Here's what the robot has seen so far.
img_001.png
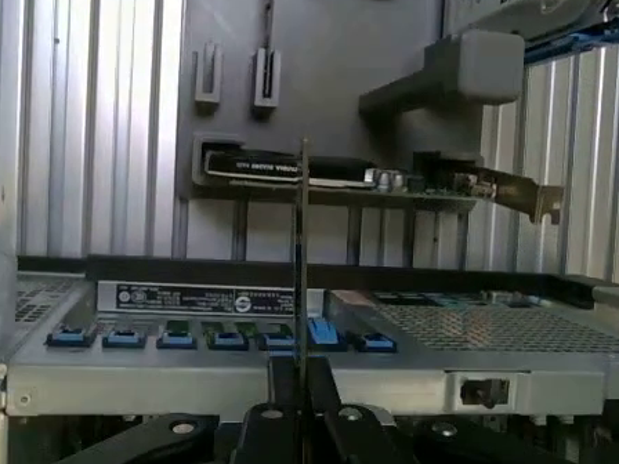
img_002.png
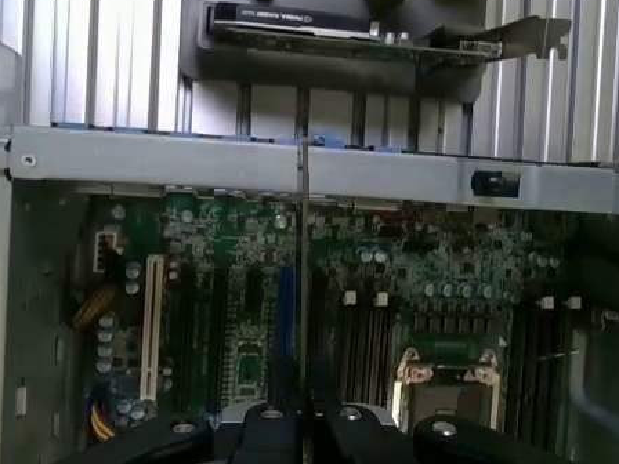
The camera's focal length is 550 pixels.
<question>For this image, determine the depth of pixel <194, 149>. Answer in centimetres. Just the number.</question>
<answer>18</answer>
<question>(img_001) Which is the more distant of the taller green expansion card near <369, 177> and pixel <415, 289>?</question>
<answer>pixel <415, 289></answer>
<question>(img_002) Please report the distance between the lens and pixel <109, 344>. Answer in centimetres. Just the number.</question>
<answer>32</answer>
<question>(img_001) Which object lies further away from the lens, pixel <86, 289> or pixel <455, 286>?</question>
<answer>pixel <455, 286></answer>
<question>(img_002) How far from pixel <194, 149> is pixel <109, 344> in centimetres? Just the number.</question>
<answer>19</answer>
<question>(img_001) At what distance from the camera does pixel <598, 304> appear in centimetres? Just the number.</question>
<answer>35</answer>
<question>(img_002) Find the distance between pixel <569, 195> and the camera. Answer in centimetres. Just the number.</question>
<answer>22</answer>
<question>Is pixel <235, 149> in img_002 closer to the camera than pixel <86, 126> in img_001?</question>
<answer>Yes</answer>
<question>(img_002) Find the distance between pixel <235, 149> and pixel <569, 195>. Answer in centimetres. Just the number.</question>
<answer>13</answer>
